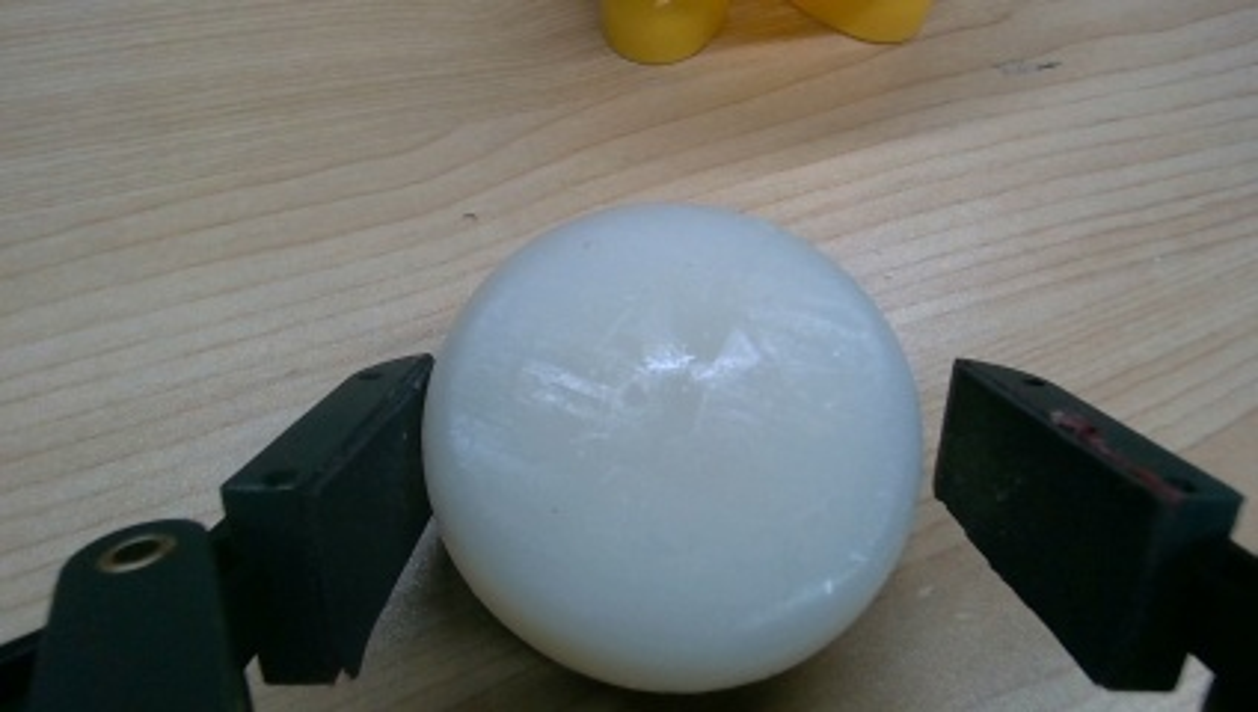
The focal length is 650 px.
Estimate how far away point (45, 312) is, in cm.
12.0
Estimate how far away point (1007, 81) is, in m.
0.17
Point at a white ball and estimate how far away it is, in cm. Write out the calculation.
Position in the image: (674, 425)
Edge pixels: (425, 447), (918, 447)
Span in the image = 918 - 425 = 493 px
Real span ≈ 5.9 cm
Distance from the camera = focal length · real span / span in the image = 650 · 5.9 / 493 = 7.8 cm
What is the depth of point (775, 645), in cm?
7.7
